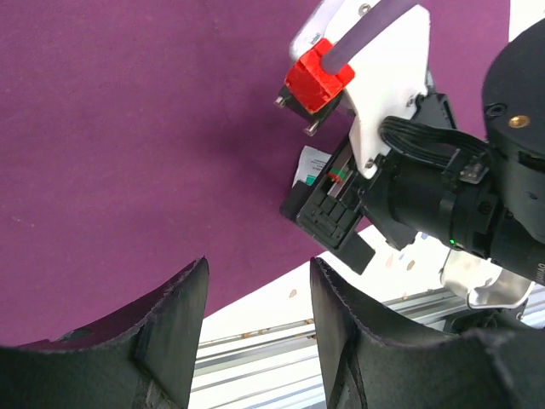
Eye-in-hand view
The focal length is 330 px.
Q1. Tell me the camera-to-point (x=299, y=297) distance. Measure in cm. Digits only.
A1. 34.1

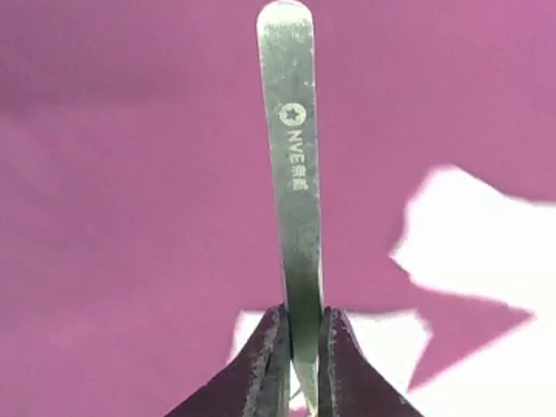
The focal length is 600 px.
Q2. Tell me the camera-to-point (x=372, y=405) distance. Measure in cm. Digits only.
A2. 8.5

